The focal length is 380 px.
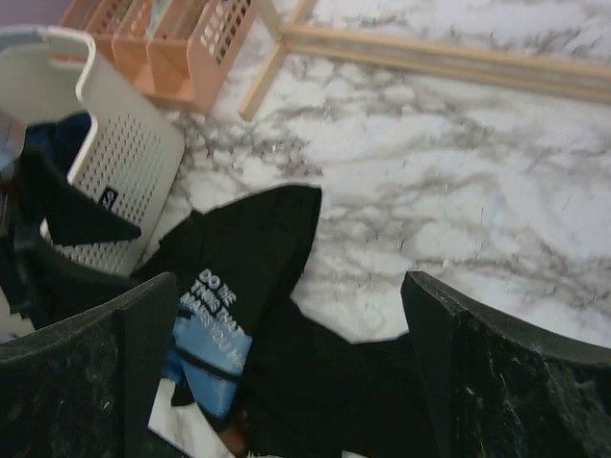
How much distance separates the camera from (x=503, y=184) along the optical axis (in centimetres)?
42.0

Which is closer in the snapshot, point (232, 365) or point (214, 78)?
point (232, 365)

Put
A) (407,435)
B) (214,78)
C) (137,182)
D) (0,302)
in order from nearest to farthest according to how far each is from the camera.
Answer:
(407,435) → (0,302) → (137,182) → (214,78)

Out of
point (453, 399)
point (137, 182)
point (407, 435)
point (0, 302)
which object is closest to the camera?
point (453, 399)

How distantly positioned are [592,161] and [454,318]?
41.2 cm

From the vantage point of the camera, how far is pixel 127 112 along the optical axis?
0.475m

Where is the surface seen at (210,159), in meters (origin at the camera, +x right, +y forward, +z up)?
(-0.144, 0.574, 0.106)

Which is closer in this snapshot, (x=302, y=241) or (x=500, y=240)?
(x=500, y=240)

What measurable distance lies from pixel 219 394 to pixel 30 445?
33.3 cm

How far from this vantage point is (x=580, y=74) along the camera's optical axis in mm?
392

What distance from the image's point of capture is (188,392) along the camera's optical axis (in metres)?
0.441

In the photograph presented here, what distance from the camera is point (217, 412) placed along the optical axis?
37.4cm

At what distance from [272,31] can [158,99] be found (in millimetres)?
212

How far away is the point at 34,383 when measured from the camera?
2.69 inches

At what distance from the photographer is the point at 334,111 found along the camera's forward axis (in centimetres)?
52.8

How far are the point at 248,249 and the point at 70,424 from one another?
37.0cm

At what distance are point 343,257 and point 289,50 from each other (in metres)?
0.345

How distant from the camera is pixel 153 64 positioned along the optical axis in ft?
1.913

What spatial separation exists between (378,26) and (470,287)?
39.6 centimetres

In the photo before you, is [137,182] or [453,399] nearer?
[453,399]

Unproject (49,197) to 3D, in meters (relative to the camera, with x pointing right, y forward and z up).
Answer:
(-0.218, 0.321, 0.027)

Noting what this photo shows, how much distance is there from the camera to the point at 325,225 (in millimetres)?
477

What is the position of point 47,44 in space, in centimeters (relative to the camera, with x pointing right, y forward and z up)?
(-34.3, 50.0, 24.5)
